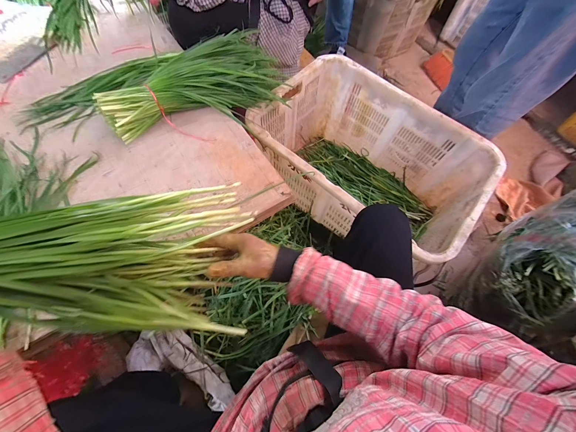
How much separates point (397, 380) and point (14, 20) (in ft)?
5.796

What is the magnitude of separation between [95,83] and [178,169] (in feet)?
1.190

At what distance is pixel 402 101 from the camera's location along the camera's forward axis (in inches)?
31.21

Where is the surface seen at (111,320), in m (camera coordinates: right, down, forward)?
(-0.200, 0.118, 0.276)

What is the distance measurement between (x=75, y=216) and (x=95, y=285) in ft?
0.259

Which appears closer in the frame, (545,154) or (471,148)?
(471,148)

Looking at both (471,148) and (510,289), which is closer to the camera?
(510,289)

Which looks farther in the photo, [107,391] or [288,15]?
[288,15]

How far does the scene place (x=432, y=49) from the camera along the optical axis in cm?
148.0

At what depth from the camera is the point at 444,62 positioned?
130.9 centimetres

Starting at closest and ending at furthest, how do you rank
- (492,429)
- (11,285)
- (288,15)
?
(492,429)
(11,285)
(288,15)

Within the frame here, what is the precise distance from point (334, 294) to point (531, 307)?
0.443 m

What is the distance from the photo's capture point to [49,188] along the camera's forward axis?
1.716 ft

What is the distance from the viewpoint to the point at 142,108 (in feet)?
1.830

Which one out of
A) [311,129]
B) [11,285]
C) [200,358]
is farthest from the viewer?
[311,129]

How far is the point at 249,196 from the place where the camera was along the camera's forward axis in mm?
552

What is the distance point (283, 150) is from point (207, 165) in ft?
0.668

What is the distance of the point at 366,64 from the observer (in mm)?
1357

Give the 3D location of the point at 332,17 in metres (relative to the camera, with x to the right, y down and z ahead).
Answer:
(0.216, -0.954, 1.167)

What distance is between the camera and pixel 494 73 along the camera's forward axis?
2.239 feet

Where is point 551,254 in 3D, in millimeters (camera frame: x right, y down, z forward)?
(532, 78, 492)

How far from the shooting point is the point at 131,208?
308 millimetres

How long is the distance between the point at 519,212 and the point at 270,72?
1.131 metres
